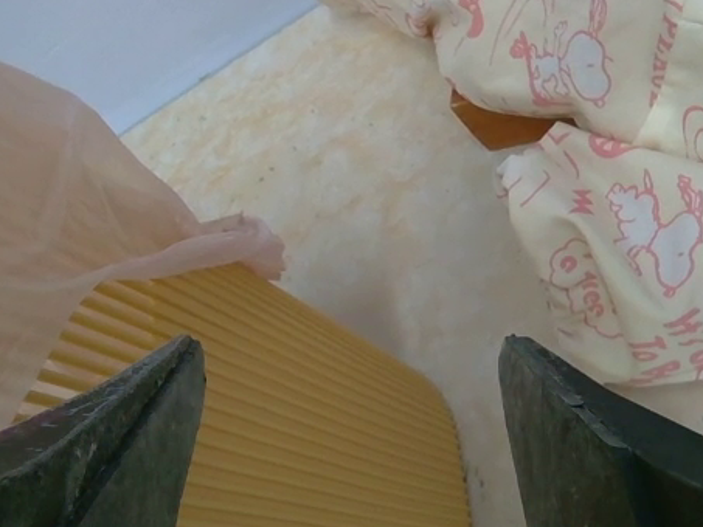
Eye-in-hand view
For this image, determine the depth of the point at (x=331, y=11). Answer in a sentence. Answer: It's 0.538 m away.
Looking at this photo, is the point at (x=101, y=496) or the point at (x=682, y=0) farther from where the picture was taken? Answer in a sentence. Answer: The point at (x=682, y=0) is more distant.
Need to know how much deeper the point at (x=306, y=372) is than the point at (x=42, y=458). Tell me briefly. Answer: Something like 0.152 m.
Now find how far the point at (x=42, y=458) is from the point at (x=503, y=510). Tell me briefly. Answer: About 0.264 m apart.
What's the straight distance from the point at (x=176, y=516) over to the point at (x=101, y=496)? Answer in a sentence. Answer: They're about 0.040 m apart.
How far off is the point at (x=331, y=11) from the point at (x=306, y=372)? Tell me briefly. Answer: ~0.389 m
